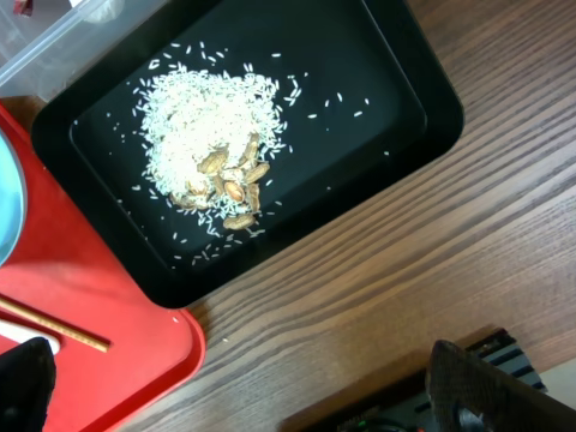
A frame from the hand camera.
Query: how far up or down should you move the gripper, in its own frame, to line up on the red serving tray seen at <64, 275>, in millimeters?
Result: 131 millimeters down
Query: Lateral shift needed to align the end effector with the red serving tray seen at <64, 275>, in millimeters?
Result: 166 millimeters left
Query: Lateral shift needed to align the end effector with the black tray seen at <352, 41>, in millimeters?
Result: 81 millimeters right
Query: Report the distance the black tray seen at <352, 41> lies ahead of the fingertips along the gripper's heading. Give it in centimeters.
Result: About 24.1 centimeters
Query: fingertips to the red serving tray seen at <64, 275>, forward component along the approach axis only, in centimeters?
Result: About 23.4 centimeters
